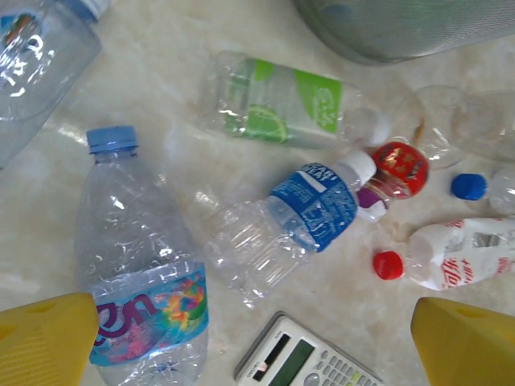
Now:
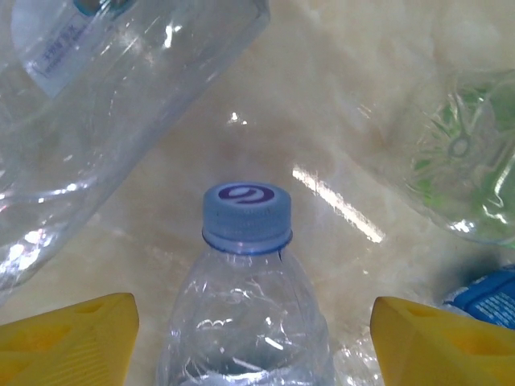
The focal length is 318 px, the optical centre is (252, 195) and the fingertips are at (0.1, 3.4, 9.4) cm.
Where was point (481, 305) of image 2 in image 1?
[281, 190]
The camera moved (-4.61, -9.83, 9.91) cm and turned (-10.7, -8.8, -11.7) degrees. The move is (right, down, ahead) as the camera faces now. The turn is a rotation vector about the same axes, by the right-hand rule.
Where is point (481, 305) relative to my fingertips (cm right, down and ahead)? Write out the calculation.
In image 1: (281, 190)
Lens distortion: small
With the camera's turn undone = (281, 190) rotated by (10.7, 8.8, 11.7) degrees = (339, 141)
Parallax in y = 141 - 305 = -164 px
Pixels from centre = 141 - 195 = -54 px
Depth = (focal length · move down - pixels from centre · move ahead) / parallax = (318 · (-9.83) - (-54) · 9.91) / (-164) = (-3125.94 - (-535.14)) / (-164) = -2590.8 / (-164) = 15.8 cm
Right of the camera ≈ 11.6 cm
Down from the camera ≈ 5.6 cm
From the fingertips = (right, down, depth) - fingertips = (11.6, 5.6, 15.8) - (0.1, 3.4, 9.4) = (11.5, 2.2, 6.4) cm
If I closed now, would that point be between the fingertips? no
